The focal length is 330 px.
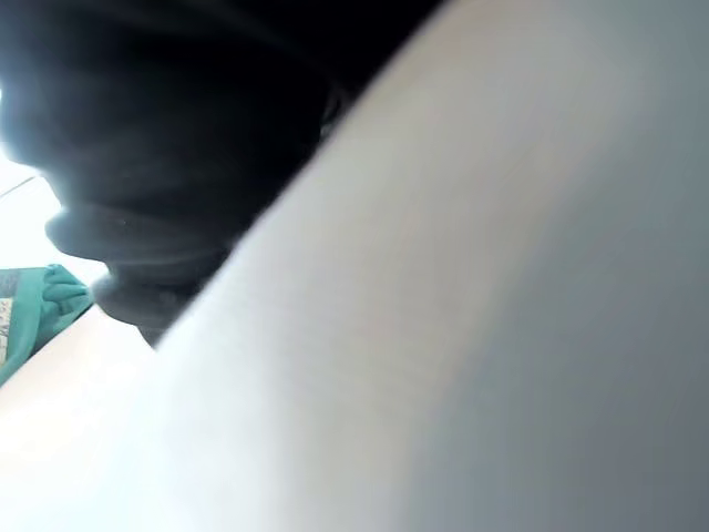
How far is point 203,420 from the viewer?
0.066 metres

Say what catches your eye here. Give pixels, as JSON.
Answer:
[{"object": "teal shirt", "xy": [28, 316]}]

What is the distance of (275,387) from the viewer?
0.198ft

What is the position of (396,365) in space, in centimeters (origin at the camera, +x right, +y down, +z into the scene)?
(0.9, 1.6, 6.1)

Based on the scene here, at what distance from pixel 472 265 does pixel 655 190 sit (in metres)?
0.026

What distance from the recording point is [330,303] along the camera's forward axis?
61mm

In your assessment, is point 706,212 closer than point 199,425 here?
Yes

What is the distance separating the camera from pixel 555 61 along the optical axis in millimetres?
73

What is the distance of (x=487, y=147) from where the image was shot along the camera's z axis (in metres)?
0.068

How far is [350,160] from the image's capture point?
0.280 ft

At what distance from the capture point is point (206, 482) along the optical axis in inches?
2.79

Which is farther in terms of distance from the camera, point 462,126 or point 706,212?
point 462,126

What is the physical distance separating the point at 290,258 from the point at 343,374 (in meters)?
0.029

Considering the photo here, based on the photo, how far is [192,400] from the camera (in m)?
0.063

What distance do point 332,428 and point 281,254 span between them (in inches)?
1.46

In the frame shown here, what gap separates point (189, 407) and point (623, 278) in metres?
0.077

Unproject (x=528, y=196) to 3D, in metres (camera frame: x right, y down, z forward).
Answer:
(0.030, -0.014, 0.055)
